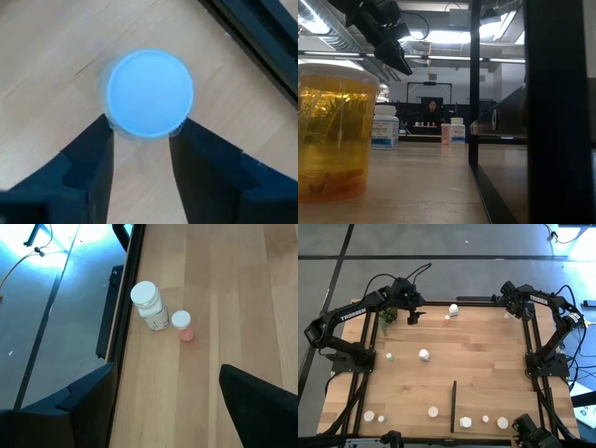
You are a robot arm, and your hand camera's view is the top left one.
Would the small white-capped bottle seen at (149, 93) make it through a 1 centimeter-wide passage? no
Quick one: depth of the small white-capped bottle seen at (149, 93)? I need it in centimeters. 8.4 centimeters
